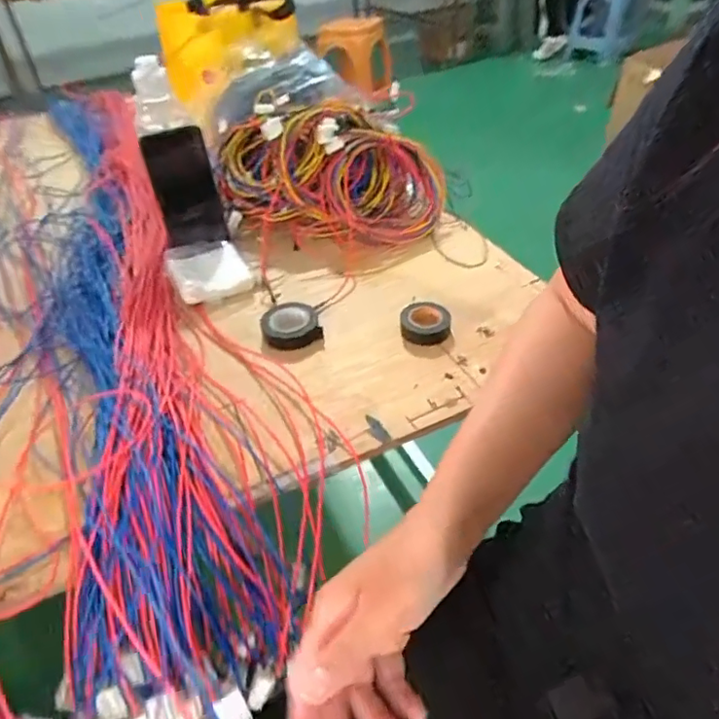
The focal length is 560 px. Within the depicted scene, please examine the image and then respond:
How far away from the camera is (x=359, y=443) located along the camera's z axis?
1.617 ft

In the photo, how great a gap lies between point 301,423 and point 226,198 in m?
0.431

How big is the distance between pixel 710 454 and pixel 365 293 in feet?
1.250

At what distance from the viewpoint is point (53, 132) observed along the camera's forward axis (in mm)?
1071

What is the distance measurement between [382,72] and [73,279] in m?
2.403

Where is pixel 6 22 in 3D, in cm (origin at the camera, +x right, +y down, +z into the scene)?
(-117.0, -111.5, 179.8)

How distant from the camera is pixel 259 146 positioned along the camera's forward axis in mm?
763

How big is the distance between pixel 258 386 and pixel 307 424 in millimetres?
69

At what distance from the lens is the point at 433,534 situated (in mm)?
317

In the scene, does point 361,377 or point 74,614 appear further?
point 361,377

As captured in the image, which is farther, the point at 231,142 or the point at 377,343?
the point at 231,142

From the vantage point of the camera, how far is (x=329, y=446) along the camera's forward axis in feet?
1.610

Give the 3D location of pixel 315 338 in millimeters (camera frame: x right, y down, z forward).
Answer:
(-46, -23, 589)

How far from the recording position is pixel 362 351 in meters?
0.581

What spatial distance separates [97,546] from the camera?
403mm

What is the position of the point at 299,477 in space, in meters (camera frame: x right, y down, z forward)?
(-0.051, 0.099, 0.472)

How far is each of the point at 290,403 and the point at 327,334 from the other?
103 millimetres

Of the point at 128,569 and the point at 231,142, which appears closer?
the point at 128,569

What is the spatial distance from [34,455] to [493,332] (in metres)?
0.445

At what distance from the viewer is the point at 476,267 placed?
0.669 meters

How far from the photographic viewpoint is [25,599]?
1.343 feet

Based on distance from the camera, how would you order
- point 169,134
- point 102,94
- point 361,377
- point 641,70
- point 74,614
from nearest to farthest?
point 74,614
point 361,377
point 169,134
point 102,94
point 641,70

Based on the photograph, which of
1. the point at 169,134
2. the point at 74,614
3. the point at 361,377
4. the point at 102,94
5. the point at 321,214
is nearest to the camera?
the point at 74,614
